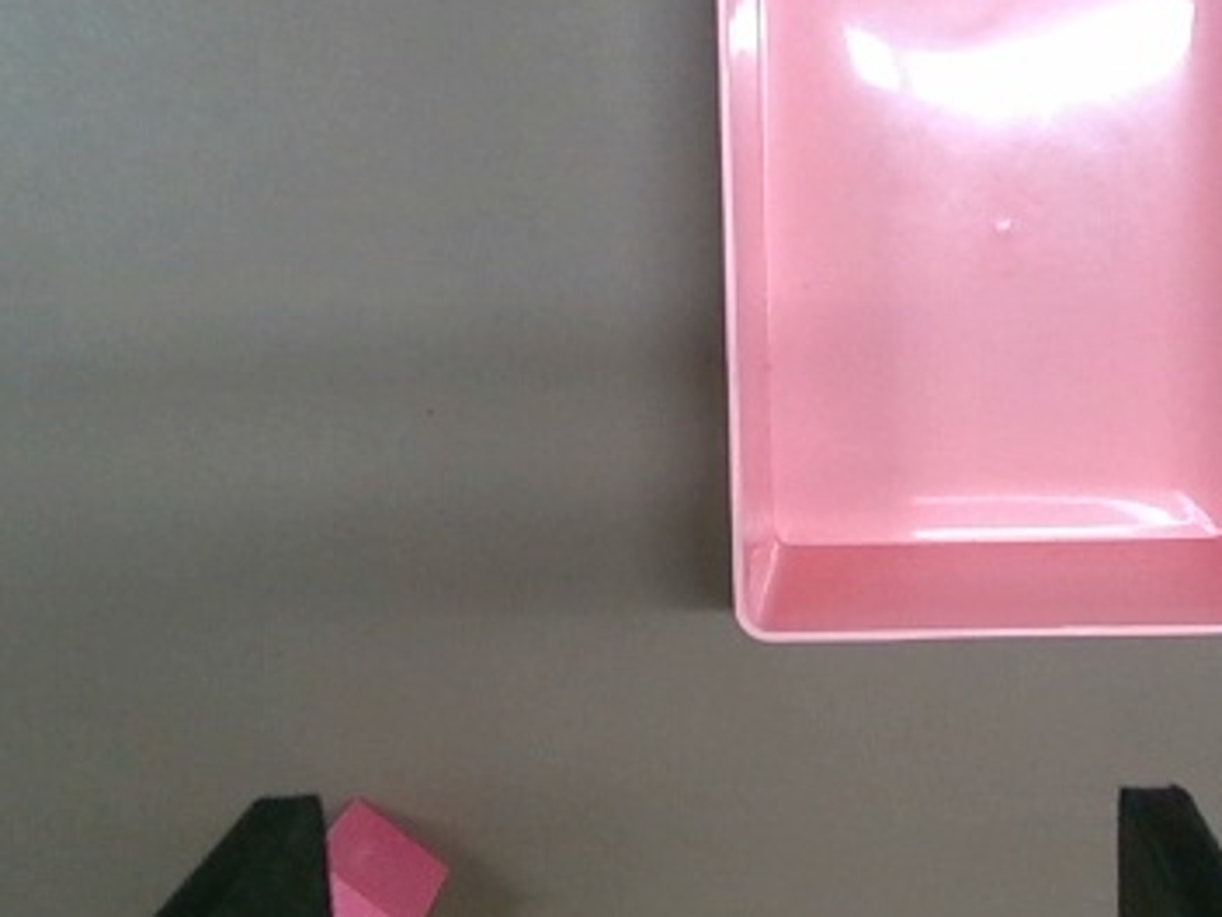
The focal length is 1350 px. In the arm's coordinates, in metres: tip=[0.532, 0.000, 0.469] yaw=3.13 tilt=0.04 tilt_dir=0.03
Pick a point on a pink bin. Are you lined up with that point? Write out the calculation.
Pink bin: pixel (1032, 599)
Where the gripper would land: (825, 330)
Offset right in the picture ≈ 0.089 m
Offset up in the picture ≈ -0.110 m
Picture right, in the arm's axes = (cos(yaw), sin(yaw)) = (cos(3.13), sin(3.13)) = (-1.000, 0.012)
Picture up, in the arm's axes = (-sin(yaw), cos(yaw)) = (-0.012, -1.000)
Move = offset right × picture right + offset up × picture up = 0.089 × (-1.000, 0.012) + (-0.110) × (-0.012, -1.000) = (-0.088, 0.111) m
Target = tip + move = (0.532, 0.000) + (-0.088, 0.111) = (0.444, 0.111) m
Length of the move = √((-0.088)² + 0.111²) = 0.142 m
Lined up (within 0.02 m)? 0.142 ≥ 0.02, so no
